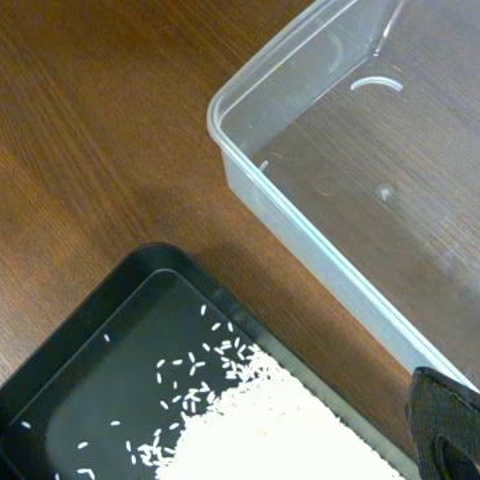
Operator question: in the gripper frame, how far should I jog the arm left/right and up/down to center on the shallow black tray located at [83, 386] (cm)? 7.9 cm to the left and 14.2 cm down.
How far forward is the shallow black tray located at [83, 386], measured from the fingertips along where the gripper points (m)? Approximately 0.145 m.
